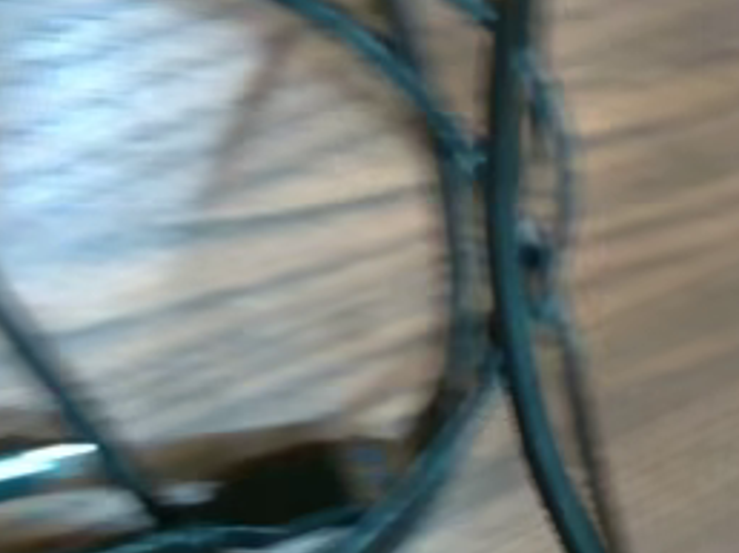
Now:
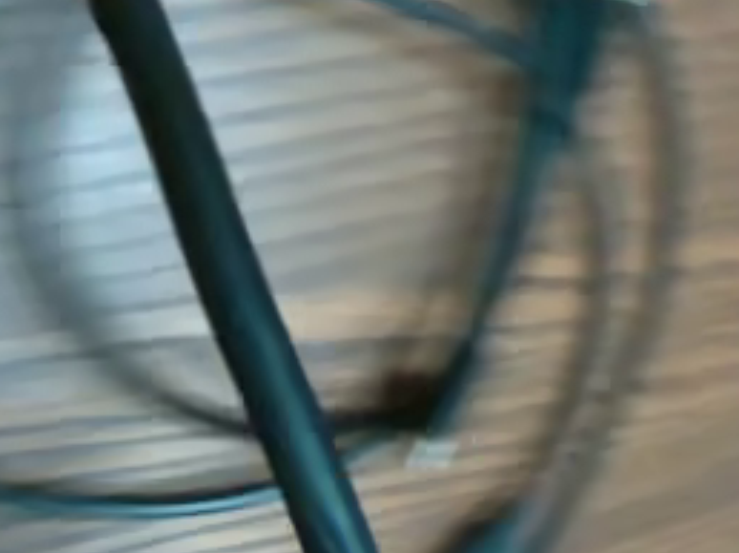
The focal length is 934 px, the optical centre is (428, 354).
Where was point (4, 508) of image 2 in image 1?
out of view
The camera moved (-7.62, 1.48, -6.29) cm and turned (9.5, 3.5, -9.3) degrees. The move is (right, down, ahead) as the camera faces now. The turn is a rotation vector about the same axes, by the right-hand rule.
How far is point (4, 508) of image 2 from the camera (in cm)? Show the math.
Match in image 1: out of view, so can't triangulate
Depth ~ 17.7 cm
